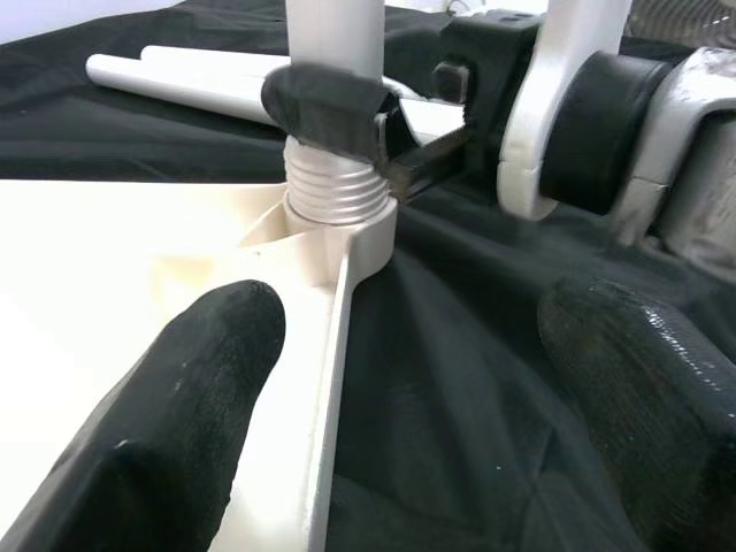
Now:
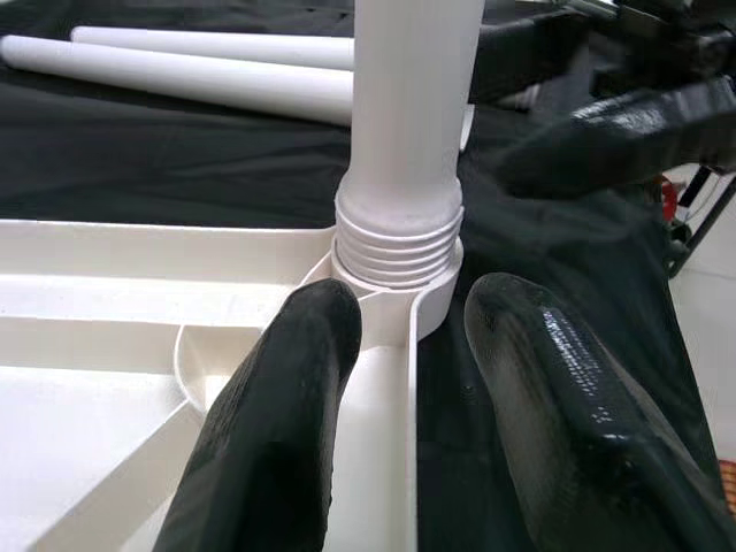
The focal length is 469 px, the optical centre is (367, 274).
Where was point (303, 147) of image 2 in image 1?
hidden
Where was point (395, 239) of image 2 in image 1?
moved
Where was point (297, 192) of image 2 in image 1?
hidden
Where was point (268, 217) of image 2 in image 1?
hidden
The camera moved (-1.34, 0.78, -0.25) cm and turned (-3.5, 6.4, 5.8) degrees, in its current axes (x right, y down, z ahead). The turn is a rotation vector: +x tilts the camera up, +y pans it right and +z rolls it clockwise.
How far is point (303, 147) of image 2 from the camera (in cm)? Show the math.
In image 1: hidden, so can't triangulate
Depth: about 33.4 cm
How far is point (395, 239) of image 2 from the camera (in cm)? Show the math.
In image 1: it moved, so can't triangulate
Depth: about 17.5 cm
